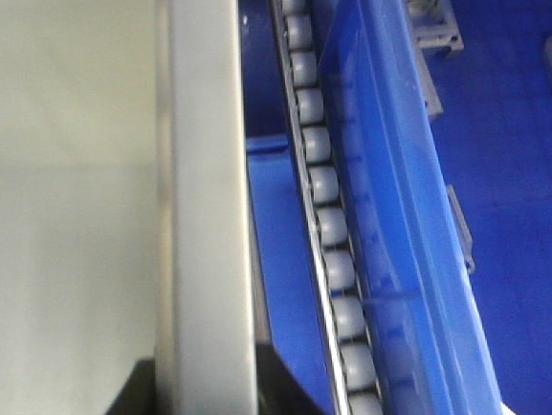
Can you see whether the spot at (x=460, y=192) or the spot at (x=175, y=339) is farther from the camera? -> The spot at (x=460, y=192).
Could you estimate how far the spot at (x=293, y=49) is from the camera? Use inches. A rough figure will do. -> Approx. 17in.
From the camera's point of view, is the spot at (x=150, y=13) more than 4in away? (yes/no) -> Yes.
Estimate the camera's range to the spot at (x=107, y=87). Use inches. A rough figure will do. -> Approx. 10in.
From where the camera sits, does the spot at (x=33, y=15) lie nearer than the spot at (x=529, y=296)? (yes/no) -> Yes.
